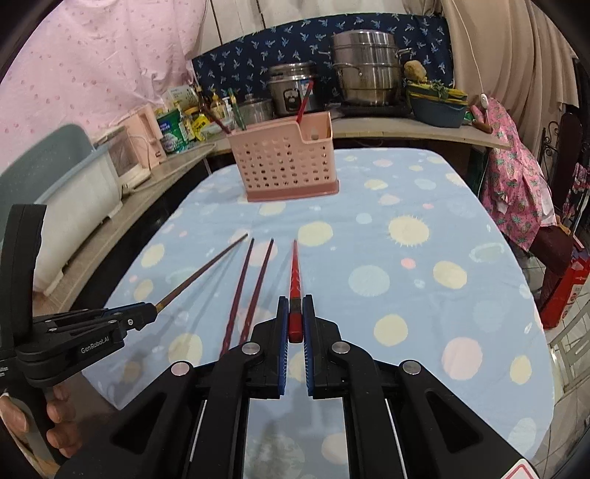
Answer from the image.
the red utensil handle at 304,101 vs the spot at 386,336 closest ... the spot at 386,336
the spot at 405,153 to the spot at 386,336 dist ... 50.0 cm
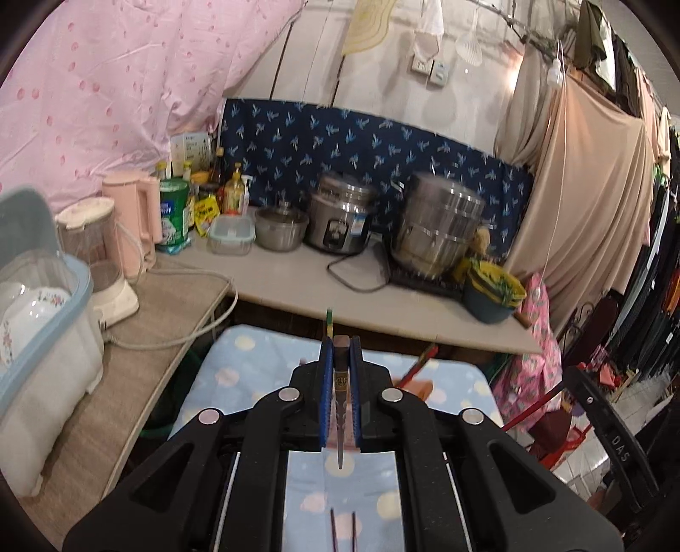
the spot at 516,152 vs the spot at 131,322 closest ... the spot at 131,322
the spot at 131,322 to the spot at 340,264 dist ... 66.4 cm
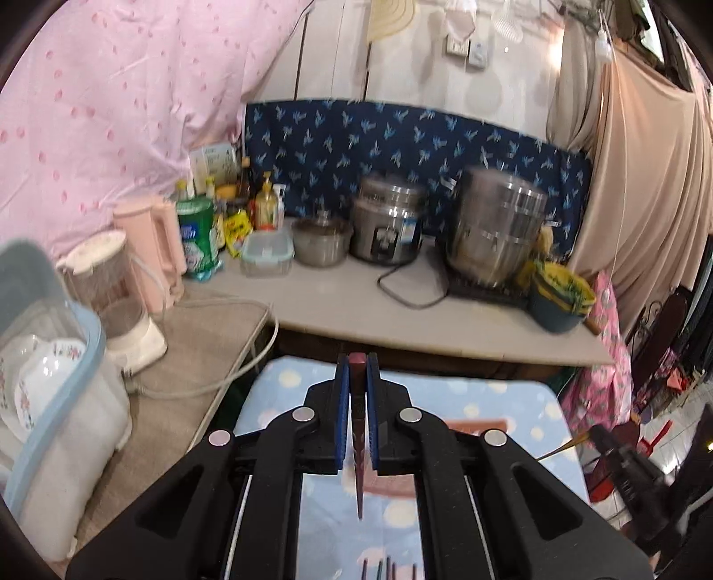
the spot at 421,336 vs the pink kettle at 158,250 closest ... the pink kettle at 158,250
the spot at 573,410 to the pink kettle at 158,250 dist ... 137.0 cm
